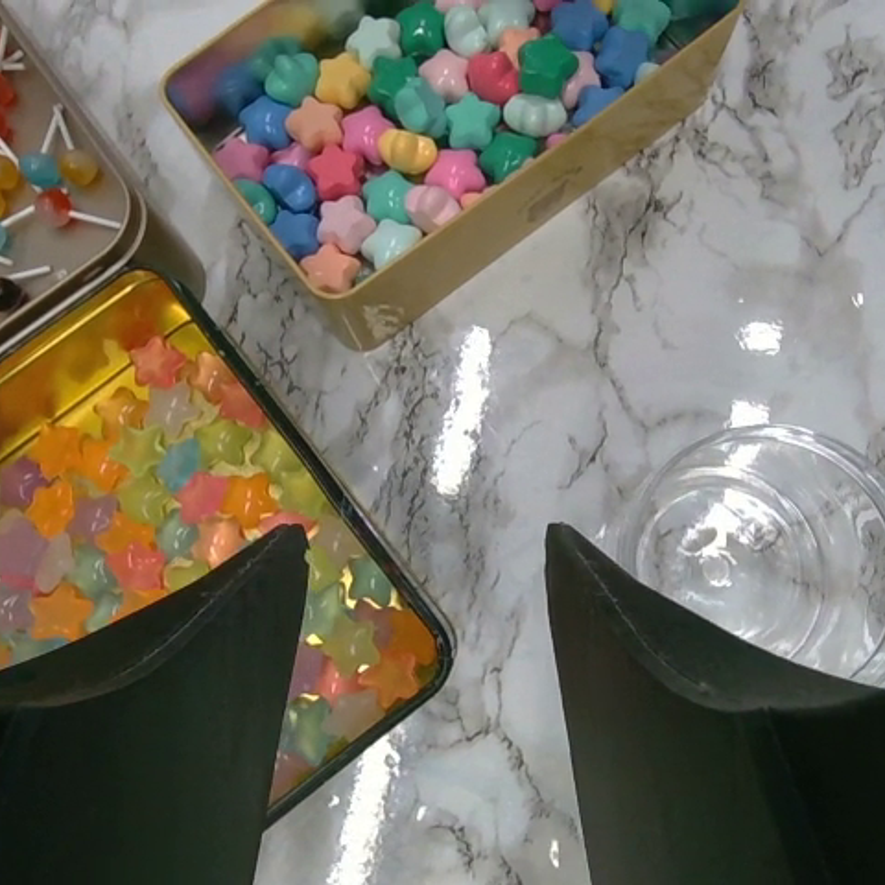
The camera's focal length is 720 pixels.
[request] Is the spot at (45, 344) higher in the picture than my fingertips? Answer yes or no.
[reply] Yes.
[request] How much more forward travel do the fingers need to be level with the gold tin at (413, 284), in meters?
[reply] 0.132 m.
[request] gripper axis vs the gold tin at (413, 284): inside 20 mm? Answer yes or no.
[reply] No.
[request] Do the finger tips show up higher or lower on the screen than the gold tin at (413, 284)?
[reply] Lower.
